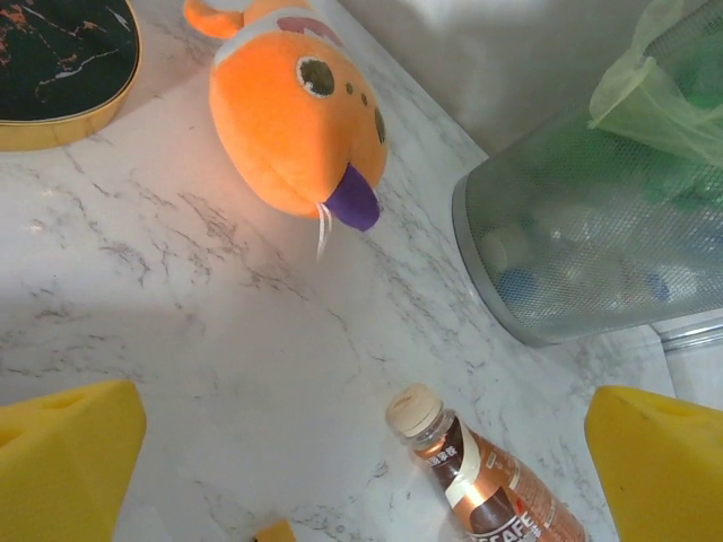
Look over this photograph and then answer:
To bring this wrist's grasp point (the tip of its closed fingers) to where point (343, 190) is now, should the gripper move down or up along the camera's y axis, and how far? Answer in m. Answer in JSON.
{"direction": "up", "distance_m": 0.072}

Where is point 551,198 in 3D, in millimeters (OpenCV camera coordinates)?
(158, -59, 363)

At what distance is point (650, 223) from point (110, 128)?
0.357 metres

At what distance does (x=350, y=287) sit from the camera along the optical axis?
314mm

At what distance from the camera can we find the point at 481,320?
16.29 inches

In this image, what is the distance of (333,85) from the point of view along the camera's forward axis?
230mm

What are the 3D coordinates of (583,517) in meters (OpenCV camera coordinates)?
(0.206, 0.230, 0.404)

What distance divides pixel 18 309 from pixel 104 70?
126 millimetres

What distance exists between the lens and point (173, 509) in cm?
18.9

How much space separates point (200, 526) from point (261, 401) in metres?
0.063

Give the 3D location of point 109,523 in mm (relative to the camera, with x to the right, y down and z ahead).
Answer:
(-50, 50, 87)

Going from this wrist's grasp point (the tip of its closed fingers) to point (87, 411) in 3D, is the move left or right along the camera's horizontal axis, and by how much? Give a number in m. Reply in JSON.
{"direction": "left", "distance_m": 0.050}

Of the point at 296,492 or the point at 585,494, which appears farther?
the point at 585,494

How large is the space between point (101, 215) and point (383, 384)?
0.643ft

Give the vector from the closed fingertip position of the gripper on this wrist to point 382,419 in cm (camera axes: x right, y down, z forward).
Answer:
(1.4, 6.8, 19.3)

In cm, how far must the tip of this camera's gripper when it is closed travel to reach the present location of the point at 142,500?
14.3

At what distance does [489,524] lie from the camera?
264mm

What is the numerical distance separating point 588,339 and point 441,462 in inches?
15.33

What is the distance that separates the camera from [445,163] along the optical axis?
48.7cm

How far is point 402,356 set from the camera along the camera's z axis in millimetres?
323

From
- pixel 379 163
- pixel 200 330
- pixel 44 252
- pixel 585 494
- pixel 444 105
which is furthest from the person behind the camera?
pixel 444 105

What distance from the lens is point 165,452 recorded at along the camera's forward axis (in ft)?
0.641

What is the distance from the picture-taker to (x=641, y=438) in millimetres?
78

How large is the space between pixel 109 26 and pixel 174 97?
49 mm

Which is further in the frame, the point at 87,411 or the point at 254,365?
the point at 254,365

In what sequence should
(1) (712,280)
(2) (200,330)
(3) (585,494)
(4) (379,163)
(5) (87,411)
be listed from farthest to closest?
(3) (585,494) → (1) (712,280) → (4) (379,163) → (2) (200,330) → (5) (87,411)

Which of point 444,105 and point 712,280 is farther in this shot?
point 444,105
